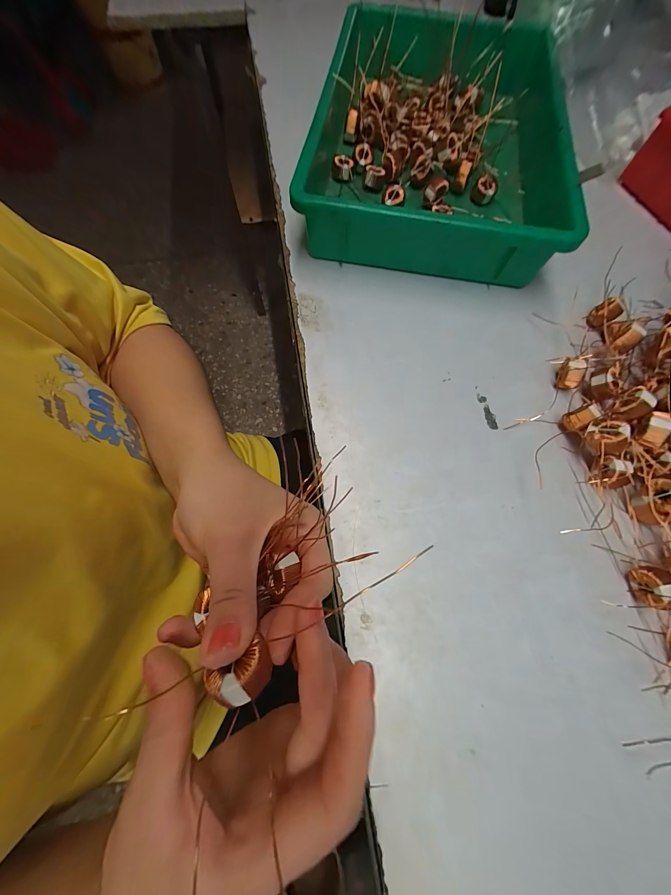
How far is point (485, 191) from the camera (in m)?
0.323
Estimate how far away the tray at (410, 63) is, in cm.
33.0
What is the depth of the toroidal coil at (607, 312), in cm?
27.2
